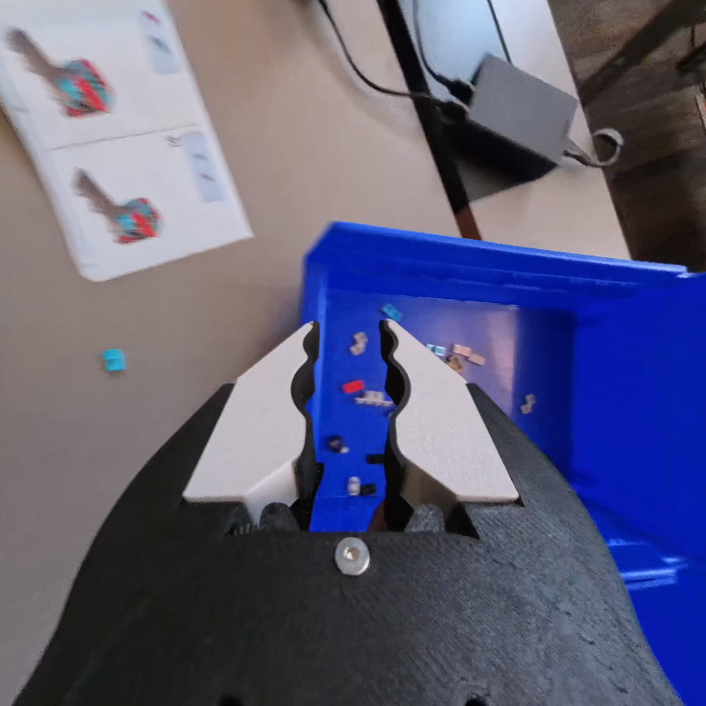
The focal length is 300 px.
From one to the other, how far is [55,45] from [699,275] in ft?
1.599

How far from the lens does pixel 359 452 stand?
26.3 cm

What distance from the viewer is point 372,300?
0.873ft

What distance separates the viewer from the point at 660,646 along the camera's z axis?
0.751ft

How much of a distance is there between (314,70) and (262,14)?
60 mm

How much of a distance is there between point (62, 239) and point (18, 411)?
13.4cm

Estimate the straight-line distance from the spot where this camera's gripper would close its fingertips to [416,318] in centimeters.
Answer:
13.6

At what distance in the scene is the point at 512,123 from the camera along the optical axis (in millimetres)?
264

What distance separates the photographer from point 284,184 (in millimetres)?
257

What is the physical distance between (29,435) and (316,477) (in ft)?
0.722

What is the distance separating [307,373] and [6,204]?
0.965 feet

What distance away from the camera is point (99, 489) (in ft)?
0.761

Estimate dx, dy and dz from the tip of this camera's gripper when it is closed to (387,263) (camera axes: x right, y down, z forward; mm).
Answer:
(25, -46, 48)

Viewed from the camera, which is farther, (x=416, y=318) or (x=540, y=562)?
(x=416, y=318)

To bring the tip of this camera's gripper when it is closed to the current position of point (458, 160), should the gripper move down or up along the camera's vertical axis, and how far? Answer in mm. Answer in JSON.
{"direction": "up", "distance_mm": 170}

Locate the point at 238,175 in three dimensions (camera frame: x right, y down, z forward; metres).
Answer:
(-0.097, -0.150, 0.251)

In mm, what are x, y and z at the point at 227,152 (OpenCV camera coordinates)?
(-105, -169, 249)

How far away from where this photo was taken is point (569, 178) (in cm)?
30.4

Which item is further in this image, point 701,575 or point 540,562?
point 701,575

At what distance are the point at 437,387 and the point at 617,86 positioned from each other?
1942 mm

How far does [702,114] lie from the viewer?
52.06 inches

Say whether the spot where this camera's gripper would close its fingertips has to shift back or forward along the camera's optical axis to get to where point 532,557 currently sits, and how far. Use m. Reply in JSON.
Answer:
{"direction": "back", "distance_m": 0.098}

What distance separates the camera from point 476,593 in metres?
0.047

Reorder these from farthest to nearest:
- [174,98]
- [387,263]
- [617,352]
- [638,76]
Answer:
[638,76]
[617,352]
[174,98]
[387,263]

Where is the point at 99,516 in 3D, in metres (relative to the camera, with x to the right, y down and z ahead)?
(-0.199, 0.128, 0.232)

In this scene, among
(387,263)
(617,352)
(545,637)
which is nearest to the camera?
(545,637)

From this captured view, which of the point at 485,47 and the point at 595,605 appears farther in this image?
the point at 485,47
